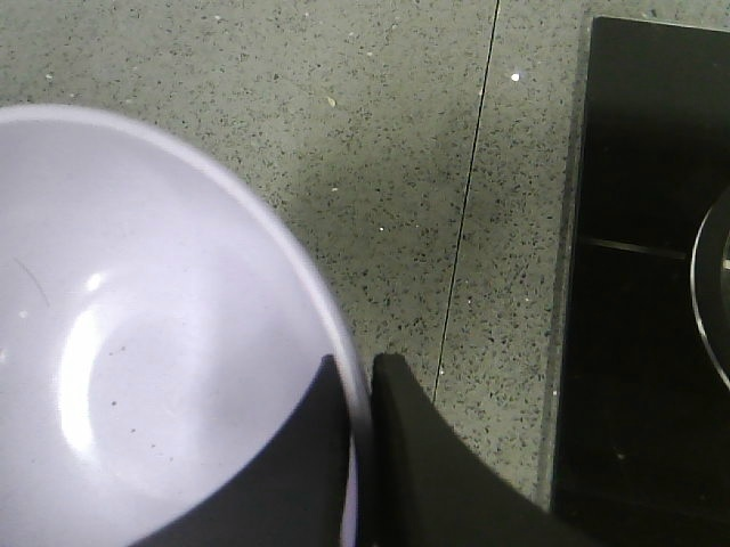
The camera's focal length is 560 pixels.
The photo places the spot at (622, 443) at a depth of 268 mm.
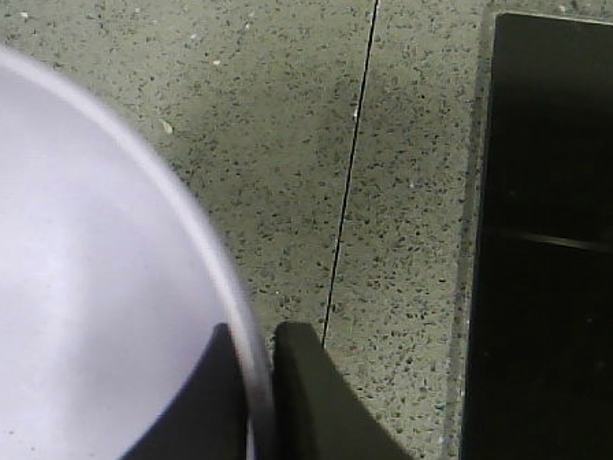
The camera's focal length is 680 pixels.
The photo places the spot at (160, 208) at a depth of 134 mm.
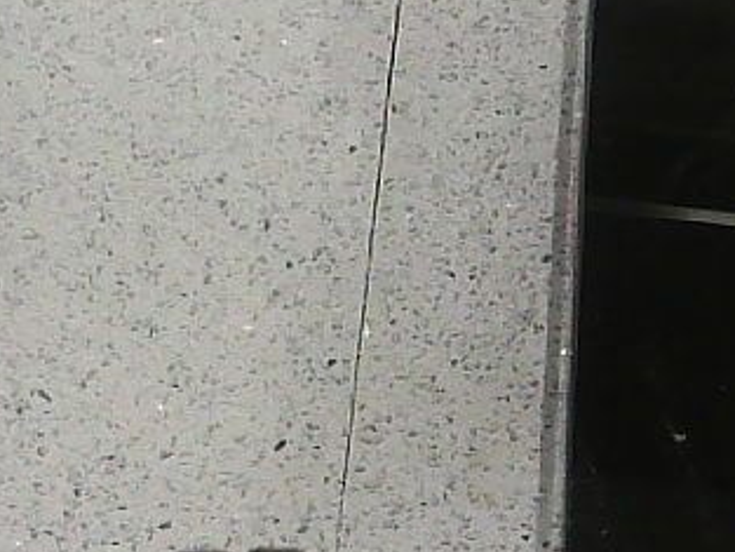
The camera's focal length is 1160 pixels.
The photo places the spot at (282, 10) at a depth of 386 mm.
